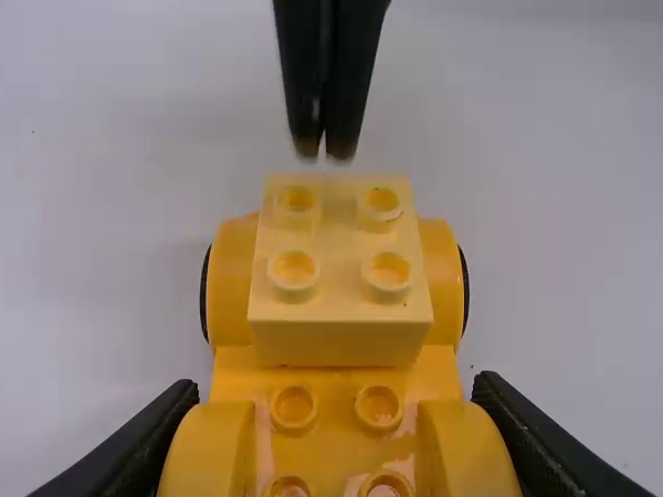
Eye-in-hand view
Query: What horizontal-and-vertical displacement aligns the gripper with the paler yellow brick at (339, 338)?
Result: Approximately 0.1 cm right and 2.2 cm up.
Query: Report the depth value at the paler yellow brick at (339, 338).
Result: Approximately 8.0 cm.
